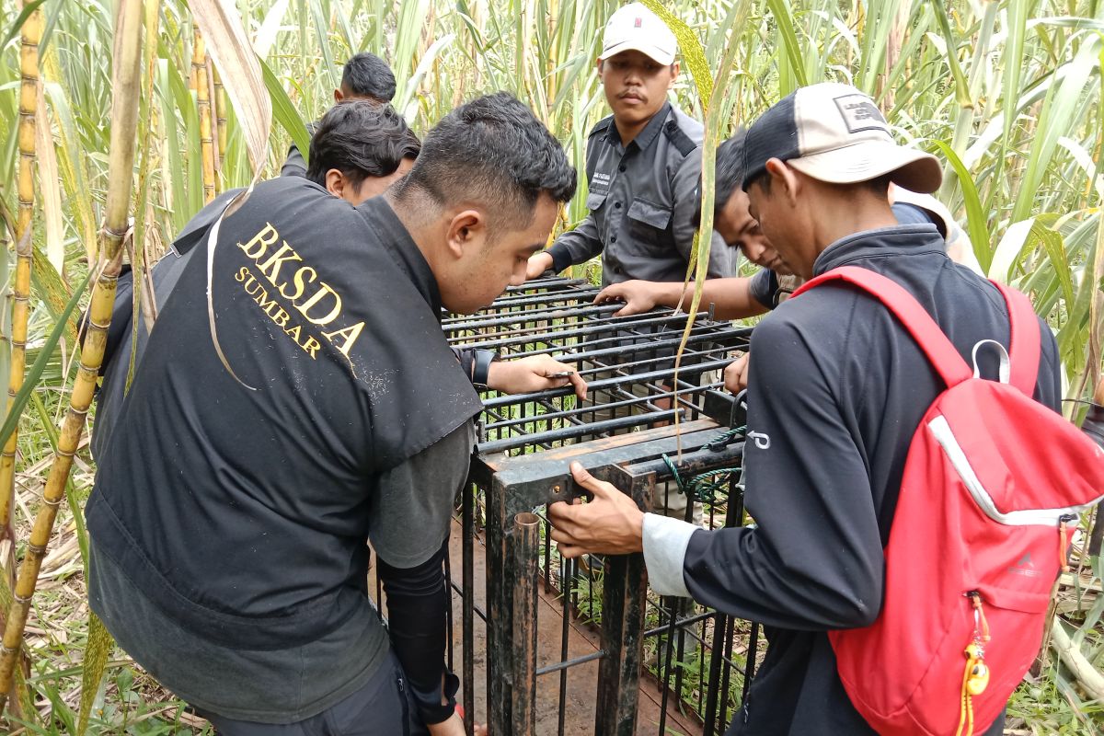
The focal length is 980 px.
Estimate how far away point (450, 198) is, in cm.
135.0
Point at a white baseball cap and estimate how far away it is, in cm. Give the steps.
Position in the image: (834, 142)
Edge pixels: (753, 123), (938, 164)
Size in pixels = √((938 − 753)² + (164 − 123)²) = 189 px
Actual size ≈ 25.0 cm
Depth = focal length × actual size / size in pixels = 980 × 25.0 / 189 = 129.6 cm
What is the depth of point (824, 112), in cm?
128.3
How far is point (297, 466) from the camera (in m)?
1.287
